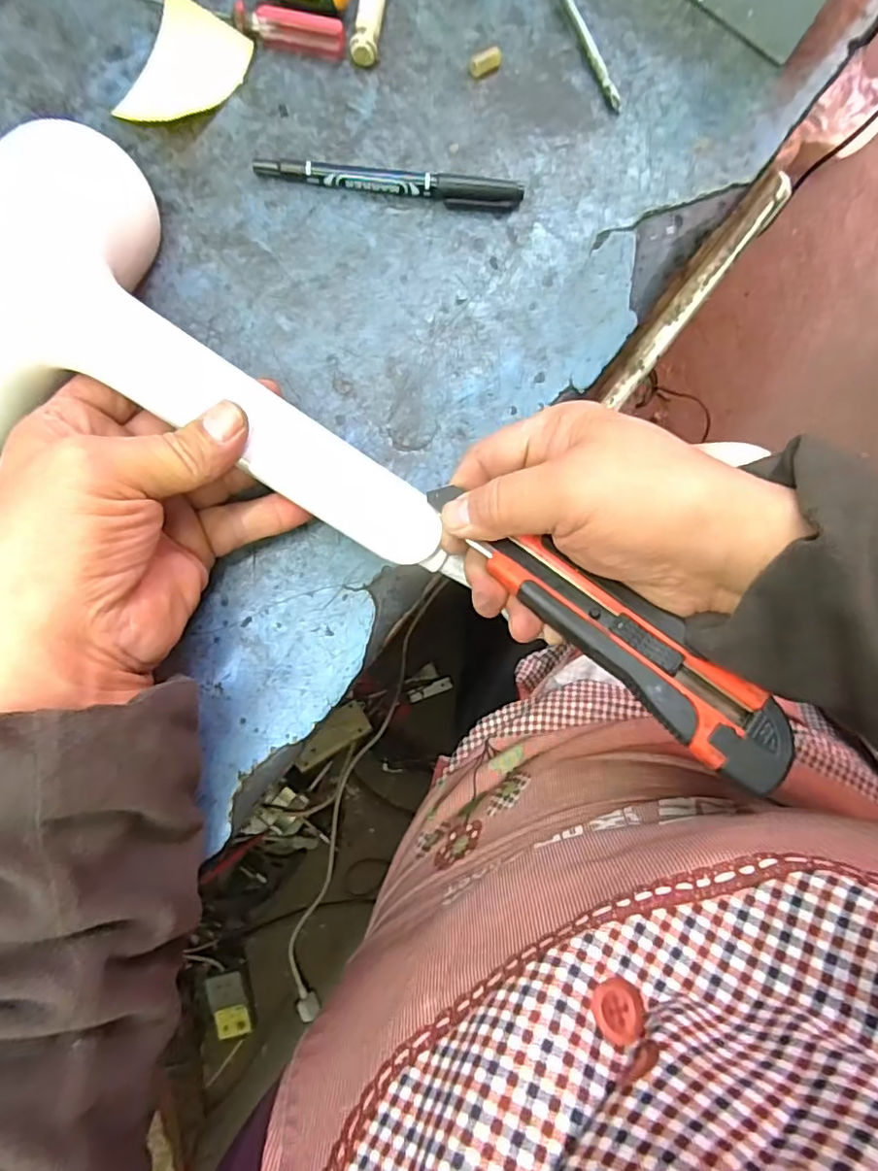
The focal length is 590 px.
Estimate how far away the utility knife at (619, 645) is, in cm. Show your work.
Opposite edges: (497, 539), (780, 787)
Actual size across the line of sight ≈ 16.1 cm
Size in the image = √((780 - 497)² + (787 - 539)²) = 376 px
Depth = focal length × actual size / size in the image = 590 × 16.1 / 376 = 25.3 cm
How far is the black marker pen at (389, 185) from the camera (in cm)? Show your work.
Opposite edges: (252, 168), (523, 199)
Actual size across the line of sight ≈ 14.2 cm
Size in the image = √((523 - 252)² + (199 - 168)²) = 273 px
Depth = focal length × actual size / size in the image = 590 × 14.2 / 273 = 30.7 cm
